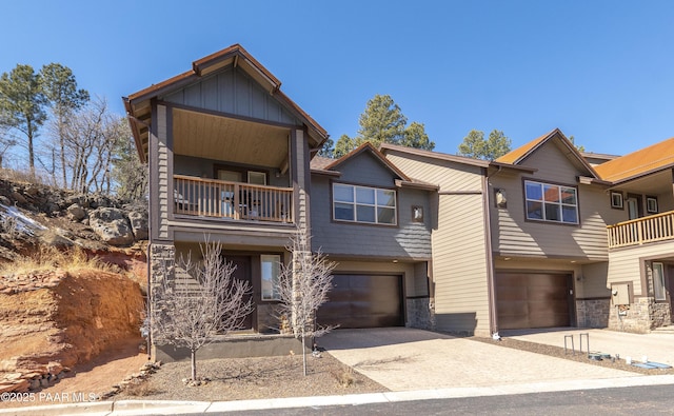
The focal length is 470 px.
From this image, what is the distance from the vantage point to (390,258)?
16.8m

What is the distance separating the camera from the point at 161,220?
11.2 m

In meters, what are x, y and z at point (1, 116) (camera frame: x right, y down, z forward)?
(-18.47, -5.05, 25.75)

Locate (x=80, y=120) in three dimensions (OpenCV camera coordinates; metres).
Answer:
(-14.90, -5.08, 27.17)

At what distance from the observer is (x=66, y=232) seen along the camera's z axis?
1783 centimetres

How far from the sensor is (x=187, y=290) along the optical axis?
1250 cm

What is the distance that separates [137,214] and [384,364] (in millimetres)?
13828

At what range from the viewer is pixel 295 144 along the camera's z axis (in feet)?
42.8

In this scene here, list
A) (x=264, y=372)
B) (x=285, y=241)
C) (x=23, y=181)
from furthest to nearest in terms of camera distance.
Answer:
(x=23, y=181), (x=285, y=241), (x=264, y=372)

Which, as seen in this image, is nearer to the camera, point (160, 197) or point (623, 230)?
point (160, 197)

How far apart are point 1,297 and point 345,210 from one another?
10.0m

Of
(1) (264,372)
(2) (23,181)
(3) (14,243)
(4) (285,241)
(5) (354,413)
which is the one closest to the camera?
(5) (354,413)

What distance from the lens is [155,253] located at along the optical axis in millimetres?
10945

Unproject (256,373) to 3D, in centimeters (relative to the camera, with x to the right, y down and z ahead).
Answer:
(-173, 356, 1005)

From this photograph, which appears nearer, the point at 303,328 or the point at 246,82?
the point at 303,328

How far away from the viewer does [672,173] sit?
55.3 feet

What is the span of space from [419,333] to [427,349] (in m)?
2.98

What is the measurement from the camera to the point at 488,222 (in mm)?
15305

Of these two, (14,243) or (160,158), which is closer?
(160,158)

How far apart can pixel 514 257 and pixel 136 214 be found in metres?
15.4

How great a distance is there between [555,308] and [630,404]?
1150 cm

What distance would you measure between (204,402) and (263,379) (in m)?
1.68

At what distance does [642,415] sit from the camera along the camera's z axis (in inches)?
270
